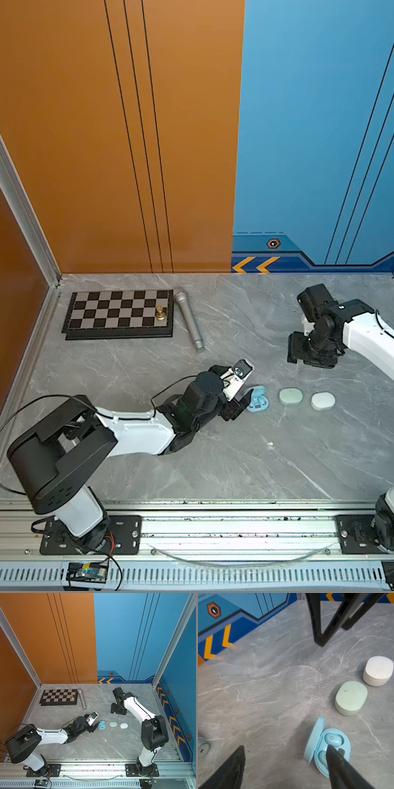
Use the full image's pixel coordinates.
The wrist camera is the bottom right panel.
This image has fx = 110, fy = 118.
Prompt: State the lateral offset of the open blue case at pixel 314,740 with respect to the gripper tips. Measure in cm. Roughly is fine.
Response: 4 centimeters to the right

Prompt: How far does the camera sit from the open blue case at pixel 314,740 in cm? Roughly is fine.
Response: 13 centimeters

